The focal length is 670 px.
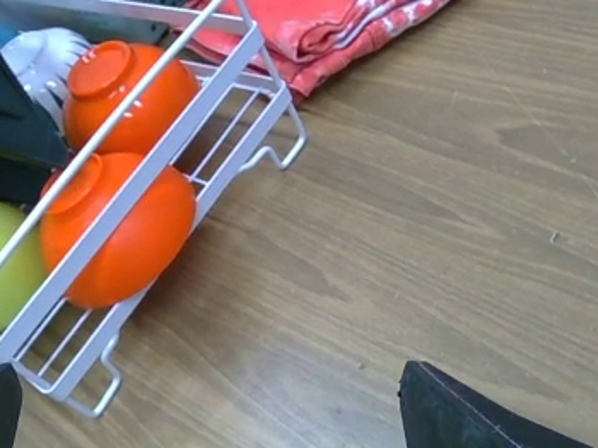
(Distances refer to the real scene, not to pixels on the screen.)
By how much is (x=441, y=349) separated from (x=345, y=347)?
5.5 cm

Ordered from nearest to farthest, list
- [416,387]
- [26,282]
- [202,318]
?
[416,387]
[26,282]
[202,318]

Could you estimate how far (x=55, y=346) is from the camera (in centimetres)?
47.0

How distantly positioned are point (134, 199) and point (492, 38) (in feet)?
0.957

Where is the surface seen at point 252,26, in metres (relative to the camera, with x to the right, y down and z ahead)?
(-0.030, -0.122, 0.431)

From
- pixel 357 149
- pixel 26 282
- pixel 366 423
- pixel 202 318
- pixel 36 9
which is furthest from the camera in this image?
pixel 36 9

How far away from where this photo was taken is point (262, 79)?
49.8 cm

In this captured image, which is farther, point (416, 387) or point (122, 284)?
point (122, 284)

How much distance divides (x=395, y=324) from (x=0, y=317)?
24.8cm

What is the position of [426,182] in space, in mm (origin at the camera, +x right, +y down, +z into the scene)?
(82, -26, 454)

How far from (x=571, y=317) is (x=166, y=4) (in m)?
0.454

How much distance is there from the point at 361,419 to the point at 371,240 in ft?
0.398

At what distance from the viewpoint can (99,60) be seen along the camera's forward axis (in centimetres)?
47.8

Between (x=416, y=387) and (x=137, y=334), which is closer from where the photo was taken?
(x=416, y=387)

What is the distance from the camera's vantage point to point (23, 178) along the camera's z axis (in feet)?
1.456

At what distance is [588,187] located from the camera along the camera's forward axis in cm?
41.4

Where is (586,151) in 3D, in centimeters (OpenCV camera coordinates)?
(17.3, -4.3, 42.9)

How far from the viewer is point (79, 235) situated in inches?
14.88

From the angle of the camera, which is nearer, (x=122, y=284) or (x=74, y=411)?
(x=122, y=284)

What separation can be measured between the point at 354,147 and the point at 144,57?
0.161 meters

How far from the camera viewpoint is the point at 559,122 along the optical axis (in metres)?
0.449

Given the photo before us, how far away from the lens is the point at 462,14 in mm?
539

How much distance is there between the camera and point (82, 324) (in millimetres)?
473
